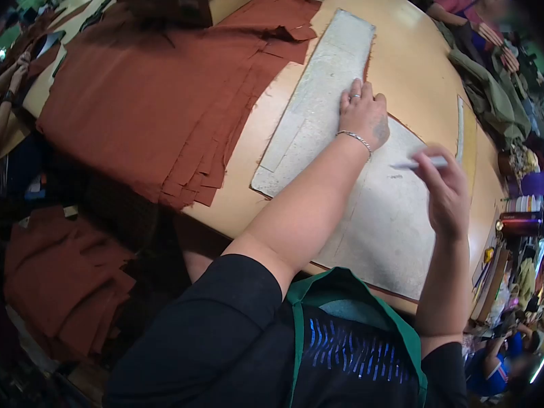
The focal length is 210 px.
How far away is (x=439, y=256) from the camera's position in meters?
0.19

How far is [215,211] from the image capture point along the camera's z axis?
0.928 feet

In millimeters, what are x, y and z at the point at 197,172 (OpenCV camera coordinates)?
(-101, -44, 272)

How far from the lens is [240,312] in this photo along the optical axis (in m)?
0.15

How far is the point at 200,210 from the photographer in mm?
281

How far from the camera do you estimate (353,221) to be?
29.5cm

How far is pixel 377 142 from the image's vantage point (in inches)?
9.83

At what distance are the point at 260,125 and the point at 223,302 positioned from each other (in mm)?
238

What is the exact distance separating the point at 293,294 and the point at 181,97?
315 mm

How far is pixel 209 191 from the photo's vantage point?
27.9 centimetres

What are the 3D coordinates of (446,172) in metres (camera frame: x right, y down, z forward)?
(0.176, -0.033, 0.153)

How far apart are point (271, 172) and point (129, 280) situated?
0.44 m

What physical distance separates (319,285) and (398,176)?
8.63 inches

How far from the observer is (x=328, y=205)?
0.23 m

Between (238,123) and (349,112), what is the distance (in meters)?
0.16

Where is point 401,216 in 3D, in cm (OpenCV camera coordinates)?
(21.9, 1.9, 30.4)

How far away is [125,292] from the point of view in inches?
14.65

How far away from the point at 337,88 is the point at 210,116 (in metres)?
0.21
